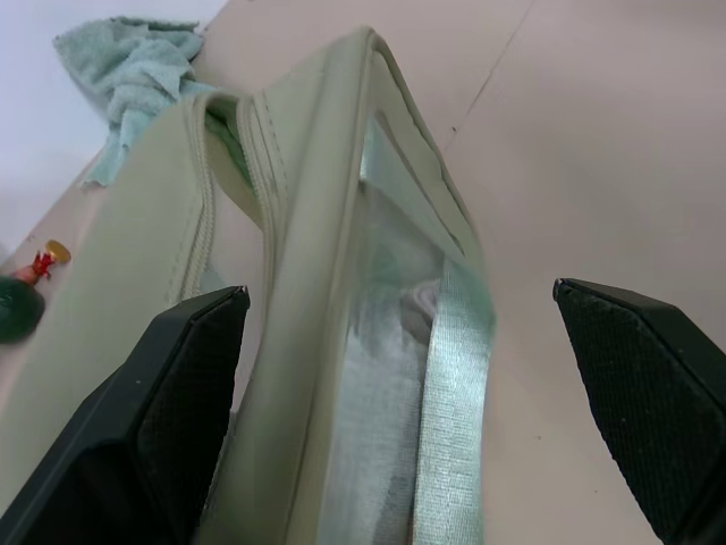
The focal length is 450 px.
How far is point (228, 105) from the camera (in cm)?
15.1
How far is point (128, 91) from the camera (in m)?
0.436
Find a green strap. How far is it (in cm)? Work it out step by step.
Location: (454, 387)
Edge pixels: (422, 400), (483, 403)
Size in the image = sqrt((483 - 422)^2 + (403 - 400)^2) = 61 px
True size: about 2.6 cm
Depth = focal length * true size / size in the image = 450 * 2.6 / 61 = 19.2 cm
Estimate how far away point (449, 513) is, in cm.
16.7
